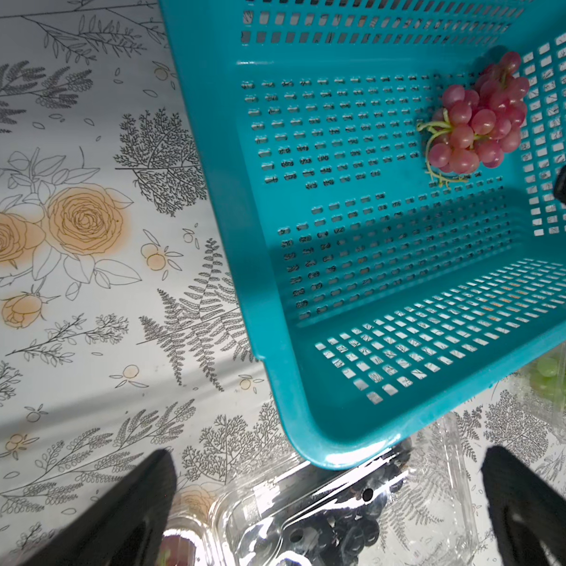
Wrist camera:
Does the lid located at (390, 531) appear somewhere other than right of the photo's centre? no
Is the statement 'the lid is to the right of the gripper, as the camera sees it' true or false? true
